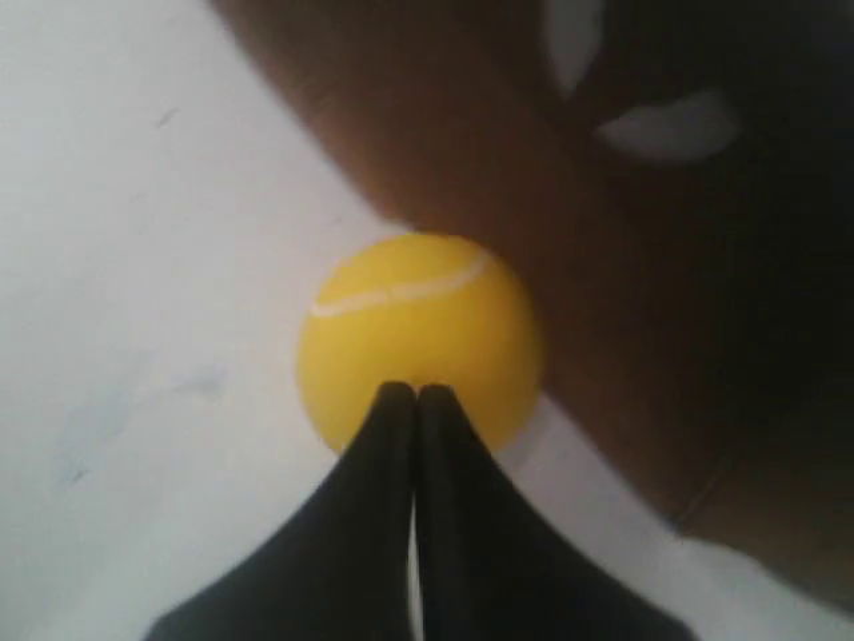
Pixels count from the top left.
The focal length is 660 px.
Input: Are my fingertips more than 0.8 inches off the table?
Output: yes
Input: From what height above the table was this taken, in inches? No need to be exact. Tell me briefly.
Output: The lens's height over the table is 7 inches.
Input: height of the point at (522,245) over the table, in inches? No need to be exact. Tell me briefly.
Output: Measured up from the table, the point at (522,245) is at 0 inches.
